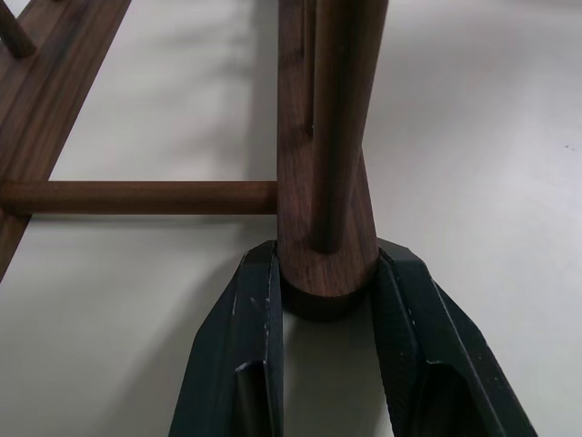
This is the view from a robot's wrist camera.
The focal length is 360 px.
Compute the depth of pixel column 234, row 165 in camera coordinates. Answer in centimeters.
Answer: 12.4
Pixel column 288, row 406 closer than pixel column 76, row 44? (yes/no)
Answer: yes
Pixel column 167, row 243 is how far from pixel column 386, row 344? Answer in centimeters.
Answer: 6.8
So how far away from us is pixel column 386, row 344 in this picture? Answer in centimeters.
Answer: 7.5
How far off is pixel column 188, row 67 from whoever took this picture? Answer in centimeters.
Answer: 15.7
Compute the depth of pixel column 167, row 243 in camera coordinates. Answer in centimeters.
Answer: 10.7
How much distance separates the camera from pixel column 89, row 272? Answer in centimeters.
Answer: 10.3
